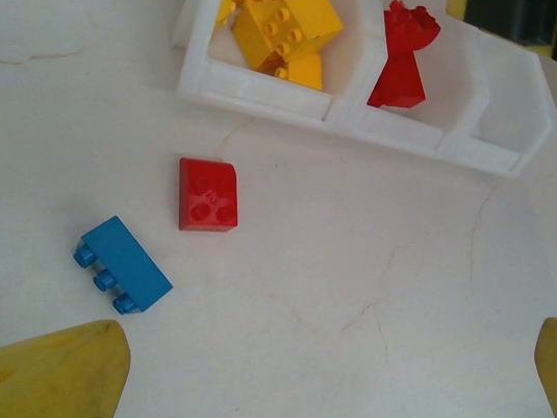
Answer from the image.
depth check: moving the lego at column 128, row 269 to the white translucent plastic tray at column 475, row 79, does it go closer to the camera or farther from it? Answer: Farther.
Which way does the lego at column 128, row 269 have to go in the picture to reach the white translucent plastic tray at column 475, row 79? Up or down? Answer: Up.
Which side of the image would the lego at column 128, row 269 move toward on its way to the white translucent plastic tray at column 475, row 79, the left or the right? Answer: Right.
